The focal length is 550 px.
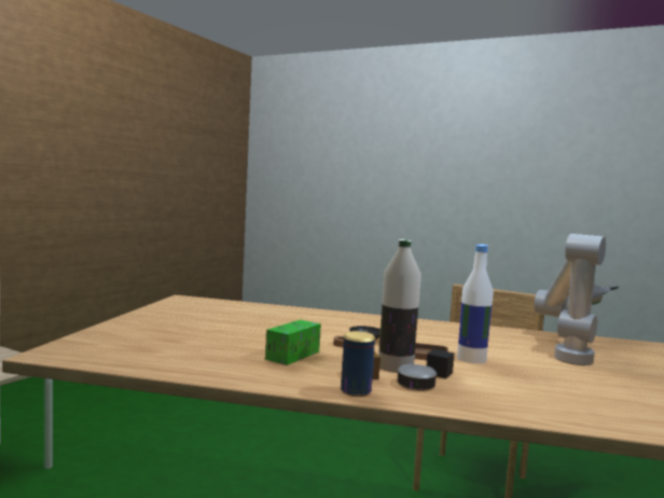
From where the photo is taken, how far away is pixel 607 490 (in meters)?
2.438

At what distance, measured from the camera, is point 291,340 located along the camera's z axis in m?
1.298

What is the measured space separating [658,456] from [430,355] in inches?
18.88

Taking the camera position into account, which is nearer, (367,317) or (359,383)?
(359,383)

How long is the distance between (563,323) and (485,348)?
23.6 cm

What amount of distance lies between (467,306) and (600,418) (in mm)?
410

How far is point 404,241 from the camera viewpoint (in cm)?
128.4

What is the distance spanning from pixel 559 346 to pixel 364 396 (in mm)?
652

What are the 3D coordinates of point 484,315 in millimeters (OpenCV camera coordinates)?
(386, 168, 1383)

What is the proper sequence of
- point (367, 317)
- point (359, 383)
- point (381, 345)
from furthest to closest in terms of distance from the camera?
point (367, 317), point (381, 345), point (359, 383)

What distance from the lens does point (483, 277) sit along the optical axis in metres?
1.387

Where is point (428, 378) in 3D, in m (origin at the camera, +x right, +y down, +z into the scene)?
(0.207, 0.279, 1.175)

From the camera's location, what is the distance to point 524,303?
2.462 m

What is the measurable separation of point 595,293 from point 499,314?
32.59 inches

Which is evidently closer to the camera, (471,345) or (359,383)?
(359,383)

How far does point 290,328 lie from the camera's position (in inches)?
52.84

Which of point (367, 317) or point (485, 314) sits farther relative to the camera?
point (367, 317)

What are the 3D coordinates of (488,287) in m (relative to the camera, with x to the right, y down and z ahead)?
(0.397, 0.097, 1.385)

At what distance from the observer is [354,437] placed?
2.828 m

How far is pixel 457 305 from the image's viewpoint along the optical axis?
8.547ft

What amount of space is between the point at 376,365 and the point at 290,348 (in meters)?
0.213

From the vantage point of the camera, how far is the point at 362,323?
1.750 m

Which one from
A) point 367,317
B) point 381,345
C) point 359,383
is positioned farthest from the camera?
point 367,317
